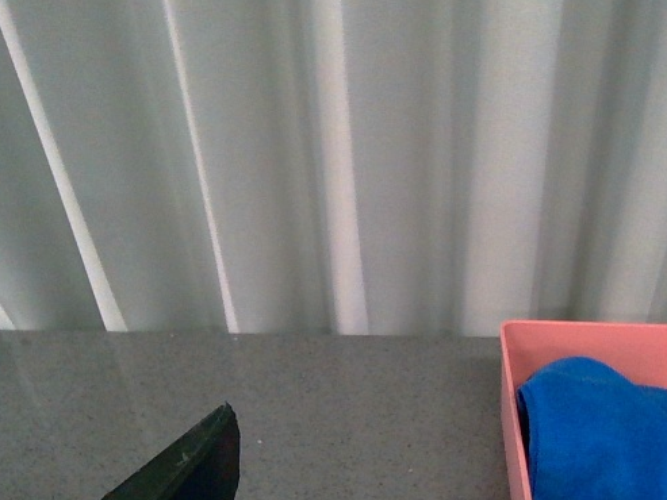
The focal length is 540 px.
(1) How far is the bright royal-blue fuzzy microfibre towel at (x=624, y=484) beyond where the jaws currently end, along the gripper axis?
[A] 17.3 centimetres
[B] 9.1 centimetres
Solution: A
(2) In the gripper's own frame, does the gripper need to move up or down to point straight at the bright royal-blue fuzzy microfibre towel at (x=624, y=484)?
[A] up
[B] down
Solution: B
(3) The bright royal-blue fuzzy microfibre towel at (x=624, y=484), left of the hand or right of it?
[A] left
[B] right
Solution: B
